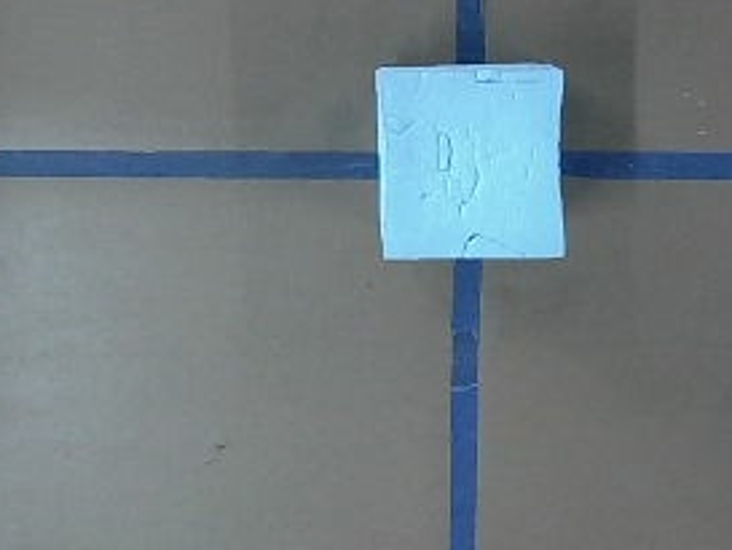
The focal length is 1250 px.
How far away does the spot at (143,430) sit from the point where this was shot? 0.478 m
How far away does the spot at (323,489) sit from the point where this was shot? 0.480 m
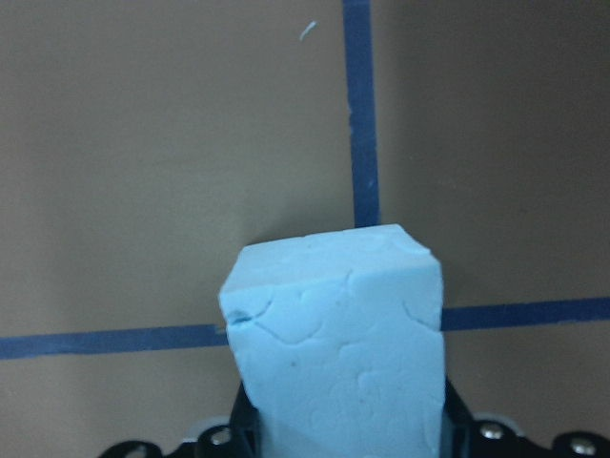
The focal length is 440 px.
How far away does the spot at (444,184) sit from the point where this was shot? 0.170 m
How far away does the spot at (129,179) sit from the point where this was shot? 0.171 m
